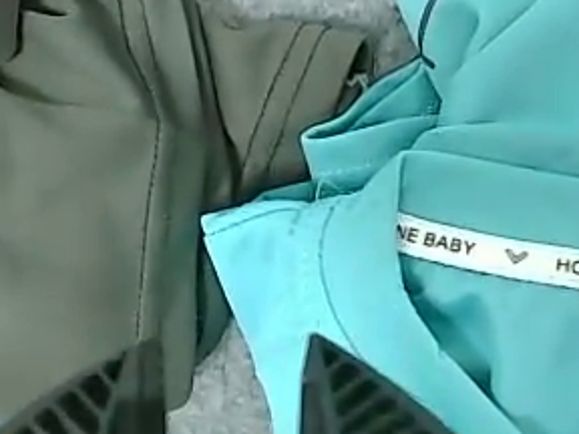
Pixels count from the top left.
Input: Are the camera and point [55, 264] less than 42 cm apart? (Y/N)
Output: Y
Input: Depth of point [179, 236] from the viewer? Tell me briefly.
Output: 23.7 cm or so.
Input: Point [541, 133] is how far from the camera? Answer in a sentence.
Output: I'd estimate 23.4 cm.
Input: Distance of point [551, 274] from the lens? Tell me briefly.
Output: Roughly 22.6 cm from the viewpoint.
Input: Checking: how far is point [216, 167] from my camera right now? Answer in a sentence.
Output: That's 25.0 cm.
